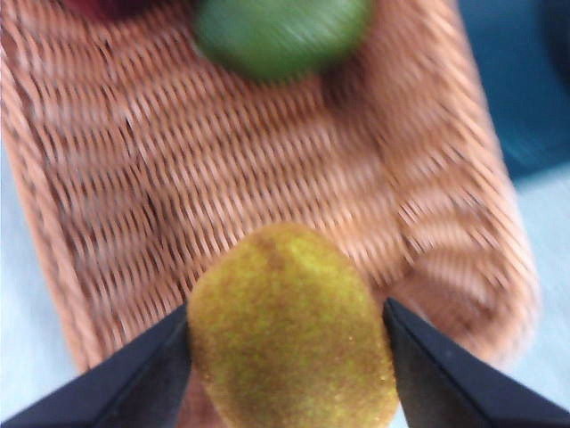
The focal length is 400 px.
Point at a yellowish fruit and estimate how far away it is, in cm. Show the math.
Pixel: (289, 330)
Edge pixels: (191, 340), (382, 320)
Size in the image = √((382 − 191)² + (340 − 320)²) = 192 px
True size ≈ 5.2 cm
Distance from the camera = focal length × true size / size in the image = 400 × 5.2 / 192 = 10.8 cm
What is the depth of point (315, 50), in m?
0.184
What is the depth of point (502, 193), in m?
0.168
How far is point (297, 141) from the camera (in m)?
0.224
